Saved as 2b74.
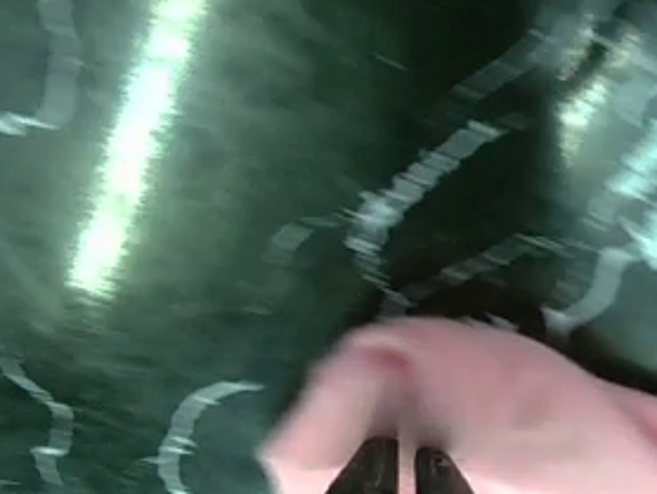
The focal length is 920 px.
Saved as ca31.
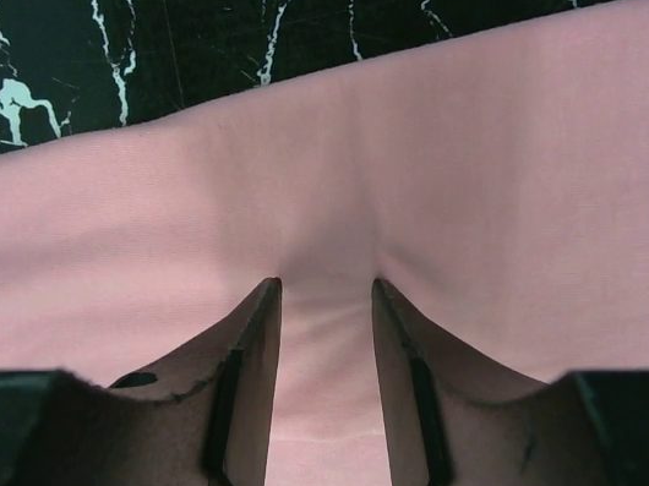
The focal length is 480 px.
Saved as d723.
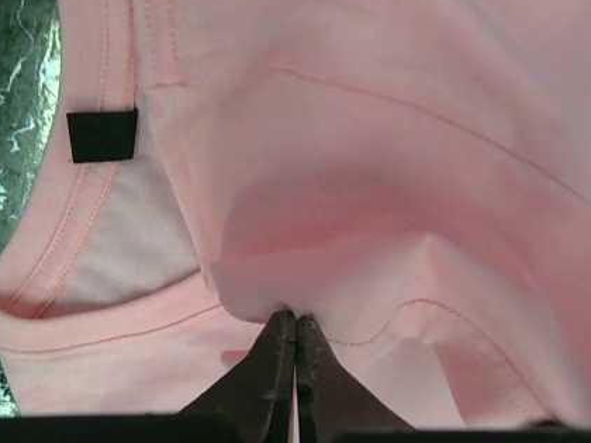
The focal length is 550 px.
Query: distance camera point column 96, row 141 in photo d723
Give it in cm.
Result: around 17.5 centimeters
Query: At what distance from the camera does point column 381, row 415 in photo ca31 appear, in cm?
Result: around 16.5 centimeters
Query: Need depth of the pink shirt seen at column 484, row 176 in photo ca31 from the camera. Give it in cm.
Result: around 13.4 centimeters
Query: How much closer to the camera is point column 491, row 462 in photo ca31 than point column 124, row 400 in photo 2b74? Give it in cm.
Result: 10.6 centimeters
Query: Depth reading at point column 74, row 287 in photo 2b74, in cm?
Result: around 14.9 centimeters
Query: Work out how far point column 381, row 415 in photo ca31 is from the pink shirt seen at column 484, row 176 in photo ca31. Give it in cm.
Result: around 8.8 centimeters
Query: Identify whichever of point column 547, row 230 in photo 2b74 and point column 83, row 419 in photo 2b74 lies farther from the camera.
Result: point column 83, row 419 in photo 2b74
